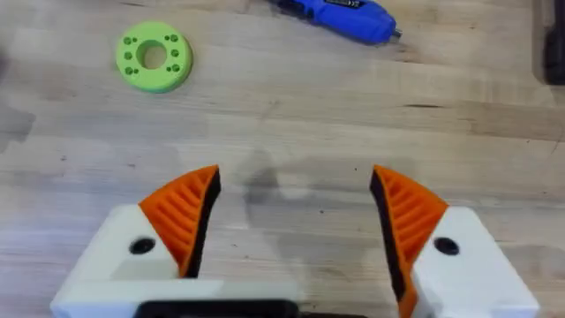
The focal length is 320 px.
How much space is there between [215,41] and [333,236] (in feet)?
0.995

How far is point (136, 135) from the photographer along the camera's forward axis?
421mm

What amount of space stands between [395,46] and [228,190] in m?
0.299

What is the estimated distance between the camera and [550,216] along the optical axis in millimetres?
438

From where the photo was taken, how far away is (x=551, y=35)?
0.446m

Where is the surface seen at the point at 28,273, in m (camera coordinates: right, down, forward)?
(-0.326, 0.151, 0.407)

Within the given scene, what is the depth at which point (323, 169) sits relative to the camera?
43.0 cm

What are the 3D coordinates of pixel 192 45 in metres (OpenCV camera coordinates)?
(-0.125, -0.145, 0.431)

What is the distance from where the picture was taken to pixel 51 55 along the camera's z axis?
16.63 inches

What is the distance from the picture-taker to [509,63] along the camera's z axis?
1.468 ft

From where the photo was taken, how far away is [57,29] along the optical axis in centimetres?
42.4

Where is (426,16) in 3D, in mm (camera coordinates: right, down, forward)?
(194, -191, 446)

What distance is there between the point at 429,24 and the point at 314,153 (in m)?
0.240

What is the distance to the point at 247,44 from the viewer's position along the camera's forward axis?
0.434m

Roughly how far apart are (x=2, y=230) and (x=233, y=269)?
296 millimetres

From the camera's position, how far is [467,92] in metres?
0.443

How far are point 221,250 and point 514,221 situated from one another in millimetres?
395

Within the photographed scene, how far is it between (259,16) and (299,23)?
2.15 inches
